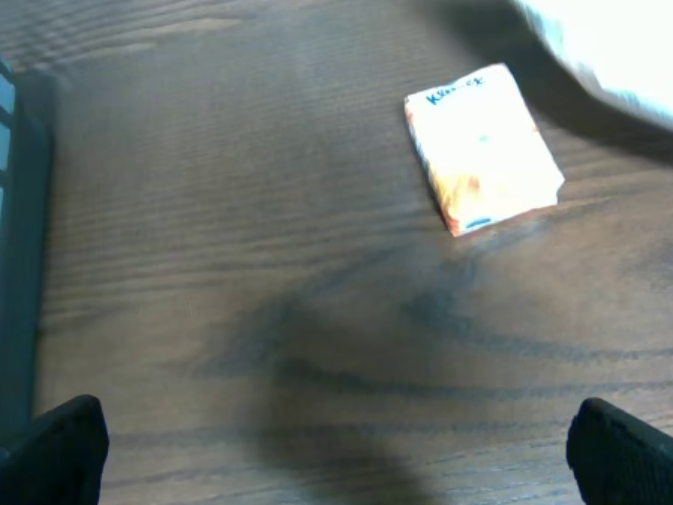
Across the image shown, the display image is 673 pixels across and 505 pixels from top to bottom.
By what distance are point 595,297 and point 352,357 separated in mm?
115

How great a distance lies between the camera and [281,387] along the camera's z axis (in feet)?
0.753

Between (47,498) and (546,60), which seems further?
(546,60)

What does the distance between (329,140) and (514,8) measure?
5.39 inches

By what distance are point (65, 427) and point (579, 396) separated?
0.652ft

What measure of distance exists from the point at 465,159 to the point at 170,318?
0.167m

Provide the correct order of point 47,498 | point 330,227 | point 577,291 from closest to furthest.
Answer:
point 47,498
point 577,291
point 330,227

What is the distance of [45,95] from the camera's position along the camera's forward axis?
12.62 inches

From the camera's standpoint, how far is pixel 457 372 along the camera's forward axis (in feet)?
0.721

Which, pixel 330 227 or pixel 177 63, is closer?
pixel 330 227

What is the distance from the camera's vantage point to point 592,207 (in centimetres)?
23.7

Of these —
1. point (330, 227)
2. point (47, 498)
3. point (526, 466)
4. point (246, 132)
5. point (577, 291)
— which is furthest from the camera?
point (246, 132)

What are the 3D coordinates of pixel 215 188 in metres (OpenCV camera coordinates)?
(-0.069, -0.036, 0.274)

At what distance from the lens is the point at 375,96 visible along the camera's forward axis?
27.9cm

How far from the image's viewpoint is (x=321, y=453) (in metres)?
0.216

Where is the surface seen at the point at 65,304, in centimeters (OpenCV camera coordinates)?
(-14.8, 2.9, 26.3)

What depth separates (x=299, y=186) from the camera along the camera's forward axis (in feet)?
0.873

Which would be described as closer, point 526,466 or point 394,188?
point 526,466

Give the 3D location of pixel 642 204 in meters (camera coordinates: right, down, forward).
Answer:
(0.147, -0.023, 0.234)

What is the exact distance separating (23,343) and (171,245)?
0.088 metres

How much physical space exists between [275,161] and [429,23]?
12.6cm

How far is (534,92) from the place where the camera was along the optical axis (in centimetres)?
26.4

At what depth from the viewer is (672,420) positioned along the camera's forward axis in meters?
0.200
